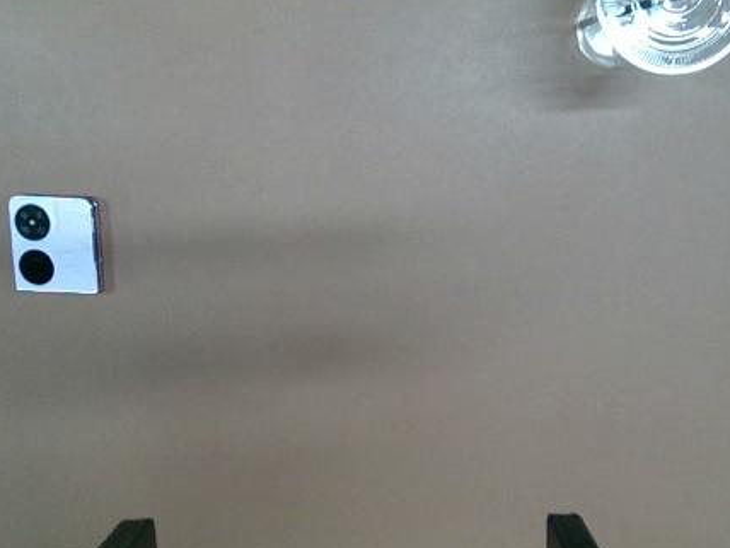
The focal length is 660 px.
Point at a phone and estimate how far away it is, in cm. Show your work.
Location: (53, 227)
Opposite edges: (56, 197), (56, 292)
Apparent span = 292 - 197 = 95 px
Real span: about 8.4 cm
Distance = focal length * real span / apparent span = 660 * 8.4 / 95 = 58.4 cm
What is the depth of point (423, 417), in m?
0.610
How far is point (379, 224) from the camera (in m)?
0.572
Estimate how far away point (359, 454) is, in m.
0.621
